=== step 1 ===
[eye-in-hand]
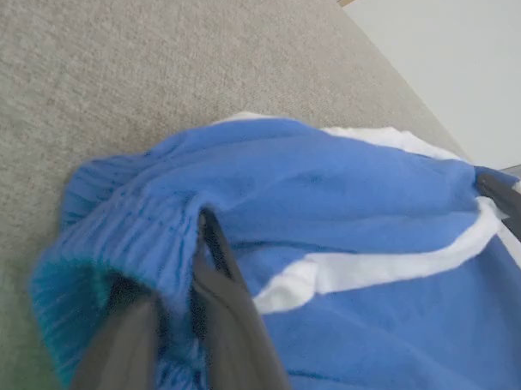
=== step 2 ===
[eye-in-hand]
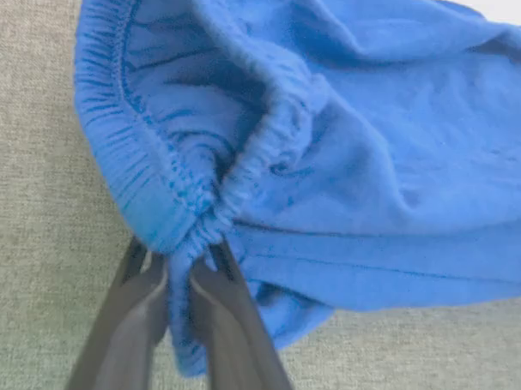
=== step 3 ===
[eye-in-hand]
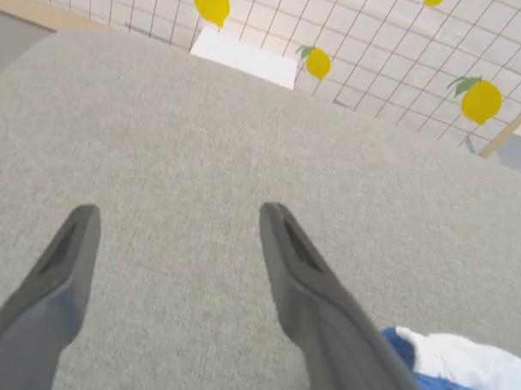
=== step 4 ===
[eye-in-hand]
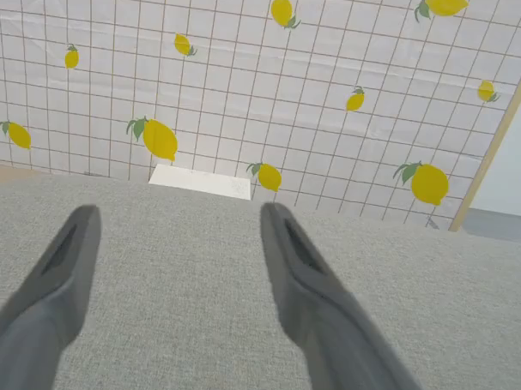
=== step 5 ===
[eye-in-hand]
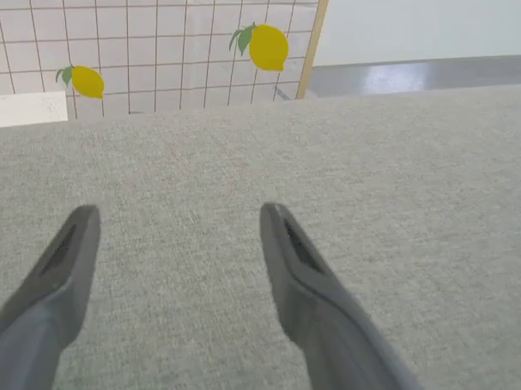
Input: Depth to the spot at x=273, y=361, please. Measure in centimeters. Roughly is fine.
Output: 13
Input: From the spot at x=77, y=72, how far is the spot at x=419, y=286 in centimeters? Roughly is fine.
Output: 65
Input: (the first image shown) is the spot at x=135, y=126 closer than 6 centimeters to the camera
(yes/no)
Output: no
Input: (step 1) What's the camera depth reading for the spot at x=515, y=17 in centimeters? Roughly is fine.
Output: 108
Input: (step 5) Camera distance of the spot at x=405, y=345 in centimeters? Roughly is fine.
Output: 14
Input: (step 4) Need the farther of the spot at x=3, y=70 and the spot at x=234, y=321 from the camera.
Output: spot at x=3, y=70
